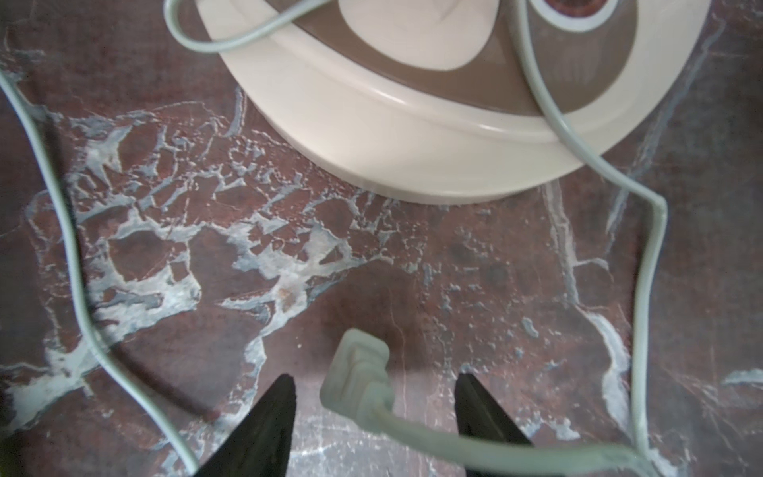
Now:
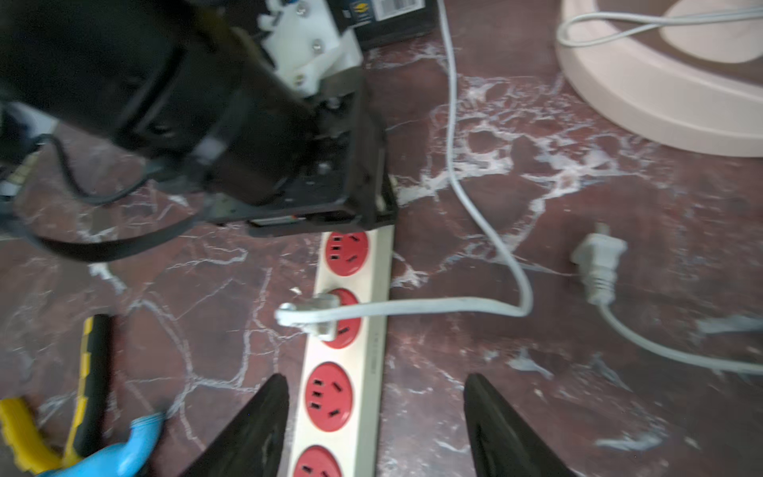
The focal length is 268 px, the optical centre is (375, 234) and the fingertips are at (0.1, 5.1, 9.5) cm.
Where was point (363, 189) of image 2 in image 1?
out of view
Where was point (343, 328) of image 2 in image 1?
out of view
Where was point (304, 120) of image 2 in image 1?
out of view
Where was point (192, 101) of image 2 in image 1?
out of view
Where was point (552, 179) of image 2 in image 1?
[268, 299]
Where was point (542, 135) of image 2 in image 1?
[235, 220]
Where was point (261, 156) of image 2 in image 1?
out of view
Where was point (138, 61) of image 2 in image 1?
out of view
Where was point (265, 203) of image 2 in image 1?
out of view
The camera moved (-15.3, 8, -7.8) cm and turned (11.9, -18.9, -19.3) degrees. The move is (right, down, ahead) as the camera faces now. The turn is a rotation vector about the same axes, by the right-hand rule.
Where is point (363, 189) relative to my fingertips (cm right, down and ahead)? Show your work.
Match in image 1: out of view, so can't triangulate
Depth by eye ≈ 12.1 cm
Right of the camera = (x - centre x) × depth / focal length = (363 - 375) × 12.1 / 268 = -0.5 cm
Down from the camera = (y - centre y) × depth / focal length = (189 - 234) × 12.1 / 268 = -2.0 cm
From the fingertips = (right, down, depth) - fingertips = (-0.5, -2.0, 12.1) - (0.1, 5.1, 9.5) = (-0.6, -7.1, 2.6) cm
Between the fingers? no
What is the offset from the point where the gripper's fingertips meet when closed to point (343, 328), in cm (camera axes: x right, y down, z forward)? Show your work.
Match in image 1: out of view, so can't triangulate
Depth by eye ≈ 17.7 cm
Right of the camera ≈ -2.1 cm
Down from the camera ≈ 5.8 cm
From the fingertips = (right, down, depth) - fingertips = (-2.1, 5.8, 17.7) - (0.1, 5.1, 9.5) = (-2.2, 0.7, 8.2) cm
Between the fingers? no
